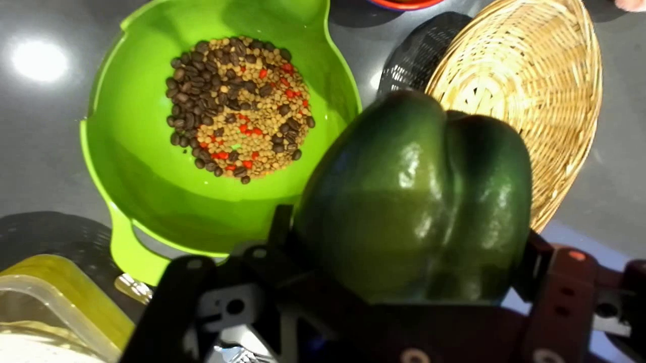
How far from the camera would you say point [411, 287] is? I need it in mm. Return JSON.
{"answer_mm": 117}
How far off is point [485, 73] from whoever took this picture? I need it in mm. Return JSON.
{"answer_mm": 370}
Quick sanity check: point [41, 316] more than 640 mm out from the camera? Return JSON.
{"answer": false}
